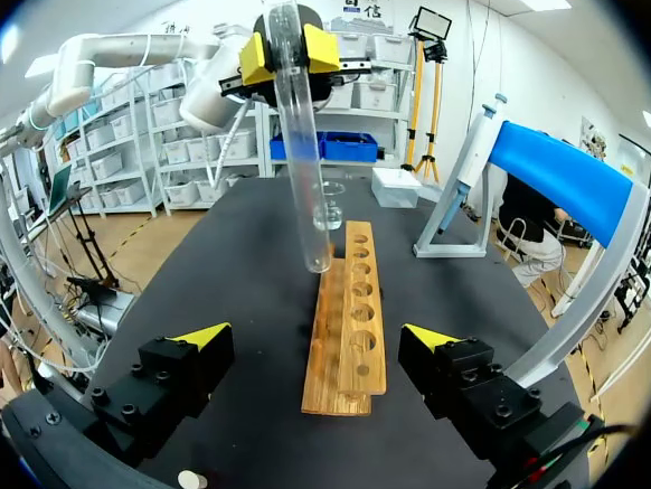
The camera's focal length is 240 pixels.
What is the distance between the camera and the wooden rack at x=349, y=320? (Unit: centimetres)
It's 19.4 cm away.
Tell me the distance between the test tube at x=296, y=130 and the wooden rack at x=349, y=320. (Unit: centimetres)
That's roughly 15.3 cm.
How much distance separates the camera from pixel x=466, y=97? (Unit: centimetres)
About 176.7 cm.
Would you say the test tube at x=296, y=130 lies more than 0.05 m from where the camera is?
Yes.
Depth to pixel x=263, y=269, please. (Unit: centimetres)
Its depth is about 37.7 cm.
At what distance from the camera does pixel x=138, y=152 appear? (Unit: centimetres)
167.6 cm, roughly.
